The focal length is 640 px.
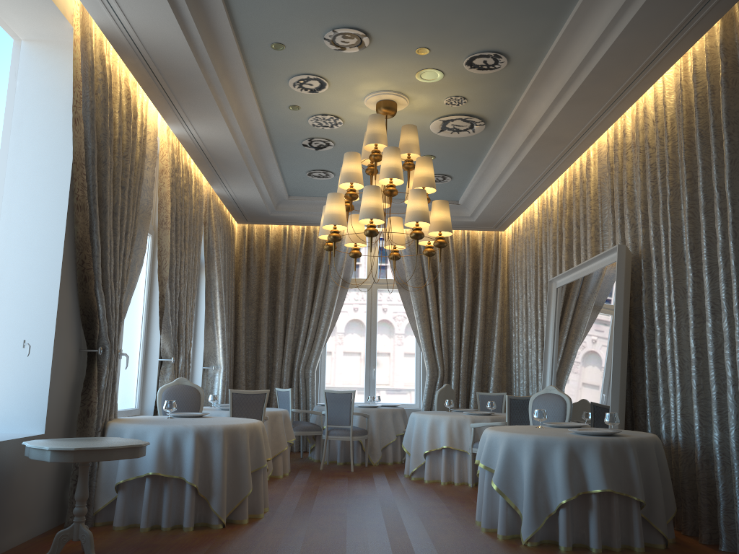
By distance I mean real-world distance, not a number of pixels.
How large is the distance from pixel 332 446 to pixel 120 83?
19.9 ft

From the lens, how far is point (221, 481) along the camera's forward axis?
5.34m

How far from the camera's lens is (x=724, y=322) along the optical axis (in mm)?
4969

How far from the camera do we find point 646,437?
16.9 feet

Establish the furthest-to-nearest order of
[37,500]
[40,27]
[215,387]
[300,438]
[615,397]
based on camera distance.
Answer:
[300,438]
[215,387]
[615,397]
[40,27]
[37,500]

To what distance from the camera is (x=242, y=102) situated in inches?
280

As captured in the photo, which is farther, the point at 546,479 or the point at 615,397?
the point at 615,397

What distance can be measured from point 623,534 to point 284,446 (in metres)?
4.45

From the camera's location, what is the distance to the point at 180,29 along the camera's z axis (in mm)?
5279

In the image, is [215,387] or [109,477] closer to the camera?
[109,477]

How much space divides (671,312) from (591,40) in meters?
2.55

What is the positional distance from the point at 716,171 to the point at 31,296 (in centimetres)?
561

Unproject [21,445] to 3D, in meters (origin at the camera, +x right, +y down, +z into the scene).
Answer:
(-2.52, 1.22, 4.63)

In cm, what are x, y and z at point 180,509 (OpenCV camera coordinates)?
(-157, 192, 529)

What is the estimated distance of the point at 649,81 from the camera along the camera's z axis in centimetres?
599

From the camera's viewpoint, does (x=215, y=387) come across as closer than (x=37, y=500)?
No

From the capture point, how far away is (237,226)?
12001 millimetres

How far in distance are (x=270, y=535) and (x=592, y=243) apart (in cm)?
506

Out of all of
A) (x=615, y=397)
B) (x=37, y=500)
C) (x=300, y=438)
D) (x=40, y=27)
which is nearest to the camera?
(x=37, y=500)

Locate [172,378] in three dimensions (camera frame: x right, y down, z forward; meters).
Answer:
(-2.42, 1.25, 7.89)

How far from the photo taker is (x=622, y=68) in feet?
18.9

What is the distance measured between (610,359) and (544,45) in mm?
3111

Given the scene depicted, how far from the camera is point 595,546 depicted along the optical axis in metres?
4.79
